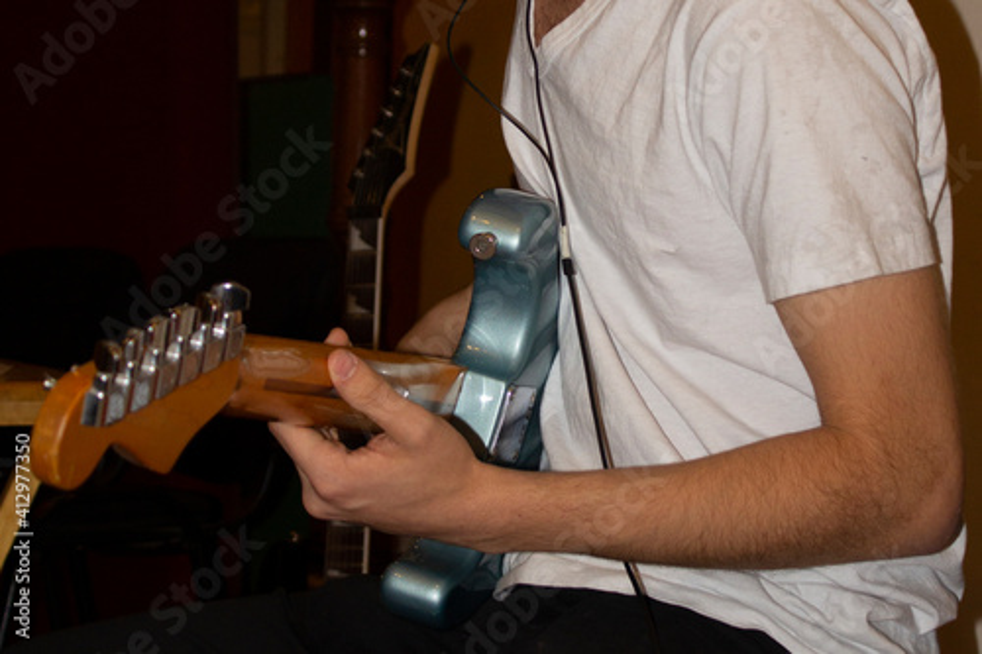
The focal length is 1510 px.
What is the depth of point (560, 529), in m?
0.93
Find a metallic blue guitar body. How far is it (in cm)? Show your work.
Location: (490, 389)
Edge pixels: (438, 625), (533, 197)
Size in pixels = sqrt((533 - 438)^2 + (625 - 197)^2) = 438 px
Physical size: about 32.8 cm
Depth = focal length * physical size / size in pixels = 1510 * 32.8 / 438 = 113.1 cm
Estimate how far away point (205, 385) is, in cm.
86.2
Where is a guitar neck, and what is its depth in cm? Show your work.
Location: (313, 387)
Edge pixels: (238, 383), (460, 383)
Size in pixels = 460 - 238 = 222 px
Physical size: about 13.6 cm
Depth = focal length * physical size / size in pixels = 1510 * 13.6 / 222 = 92.5 cm
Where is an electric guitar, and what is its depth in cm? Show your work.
Location: (368, 248)
Edge pixels: (332, 574), (403, 59)
Size in pixels = sqrt((403 - 332)^2 + (574 - 59)^2) = 520 px
Physical size: about 56.3 cm
Depth = focal length * physical size / size in pixels = 1510 * 56.3 / 520 = 163.5 cm
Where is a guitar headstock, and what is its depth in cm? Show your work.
Location: (144, 391)
Edge pixels: (36, 472), (248, 303)
Size in pixels = sqrt((248 - 36)^2 + (472 - 303)^2) = 271 px
Physical size: about 14.9 cm
Depth = focal length * physical size / size in pixels = 1510 * 14.9 / 271 = 83.0 cm
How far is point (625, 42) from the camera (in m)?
1.04
